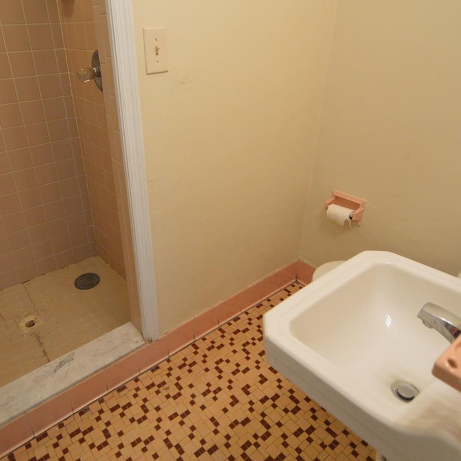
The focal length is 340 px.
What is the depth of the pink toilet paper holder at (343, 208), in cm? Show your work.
Opposite edges: (325, 208), (365, 208)
True size ~ 18.7 cm
Size in pixels = 365 - 325 = 40 px
Depth = focal length * true size / size in pixels = 340 * 18.7 / 40 = 158.9 cm
